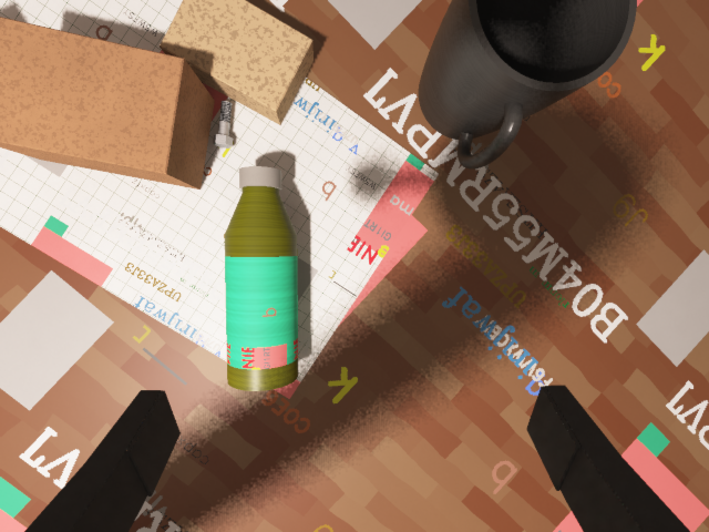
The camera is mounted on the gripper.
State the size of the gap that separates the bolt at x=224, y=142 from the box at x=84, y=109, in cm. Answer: 0.5
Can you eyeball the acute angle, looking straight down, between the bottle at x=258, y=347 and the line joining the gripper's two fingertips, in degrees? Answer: 89
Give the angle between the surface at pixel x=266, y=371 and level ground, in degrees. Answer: 13
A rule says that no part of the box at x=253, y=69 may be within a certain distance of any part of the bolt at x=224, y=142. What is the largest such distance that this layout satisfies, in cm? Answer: 0.4
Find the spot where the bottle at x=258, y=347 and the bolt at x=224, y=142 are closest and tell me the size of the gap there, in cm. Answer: 2.7
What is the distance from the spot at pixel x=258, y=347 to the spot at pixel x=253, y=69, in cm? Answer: 19.2
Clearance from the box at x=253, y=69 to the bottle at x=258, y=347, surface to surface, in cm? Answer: 4.0
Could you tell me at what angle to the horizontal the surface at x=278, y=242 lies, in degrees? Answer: 35
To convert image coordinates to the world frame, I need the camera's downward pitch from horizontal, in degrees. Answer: 83
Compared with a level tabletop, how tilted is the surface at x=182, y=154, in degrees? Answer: 90
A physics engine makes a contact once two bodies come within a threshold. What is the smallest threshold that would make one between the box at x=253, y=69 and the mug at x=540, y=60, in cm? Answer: 8.2
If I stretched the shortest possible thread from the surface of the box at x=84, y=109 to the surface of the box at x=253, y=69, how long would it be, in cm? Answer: 0.8
